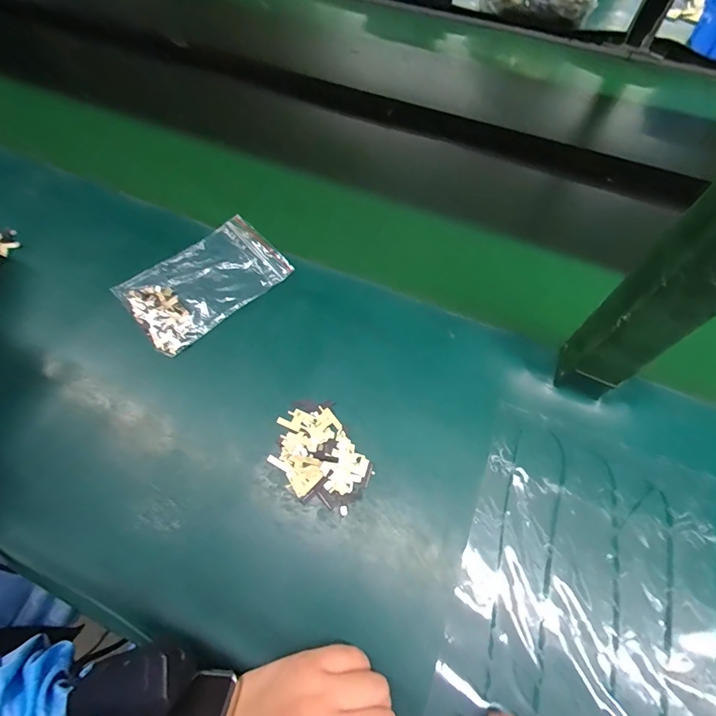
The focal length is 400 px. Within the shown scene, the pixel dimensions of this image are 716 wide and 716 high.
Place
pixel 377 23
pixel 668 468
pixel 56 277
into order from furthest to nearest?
1. pixel 377 23
2. pixel 56 277
3. pixel 668 468

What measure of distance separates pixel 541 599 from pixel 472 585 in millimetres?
51

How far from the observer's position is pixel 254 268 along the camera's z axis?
1.353 ft

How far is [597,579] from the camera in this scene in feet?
0.982

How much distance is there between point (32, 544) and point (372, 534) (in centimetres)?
24.1

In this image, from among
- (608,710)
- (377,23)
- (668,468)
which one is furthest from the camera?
(377,23)

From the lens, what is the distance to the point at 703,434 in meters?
0.351

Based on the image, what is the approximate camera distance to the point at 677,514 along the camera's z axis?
31.8 centimetres

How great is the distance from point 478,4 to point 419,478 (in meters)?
0.766

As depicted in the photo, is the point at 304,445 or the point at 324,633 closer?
the point at 324,633

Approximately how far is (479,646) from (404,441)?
152 mm

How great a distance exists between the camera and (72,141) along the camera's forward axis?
1.933ft

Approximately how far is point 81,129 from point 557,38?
76.6 centimetres

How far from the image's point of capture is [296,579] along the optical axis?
295mm

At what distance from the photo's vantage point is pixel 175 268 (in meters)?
0.407

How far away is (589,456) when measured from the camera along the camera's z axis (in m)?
0.338

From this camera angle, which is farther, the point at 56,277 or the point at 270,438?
the point at 56,277

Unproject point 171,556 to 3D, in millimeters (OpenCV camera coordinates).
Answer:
(-136, 145, 292)

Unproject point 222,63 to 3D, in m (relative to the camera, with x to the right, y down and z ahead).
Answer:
(-0.241, -0.524, 0.711)

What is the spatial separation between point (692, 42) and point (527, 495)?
80.9cm

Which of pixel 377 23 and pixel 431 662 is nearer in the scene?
pixel 431 662

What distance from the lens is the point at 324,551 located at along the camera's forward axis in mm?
304

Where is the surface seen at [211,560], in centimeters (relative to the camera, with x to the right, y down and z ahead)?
(-10.8, 15.0, 29.5)
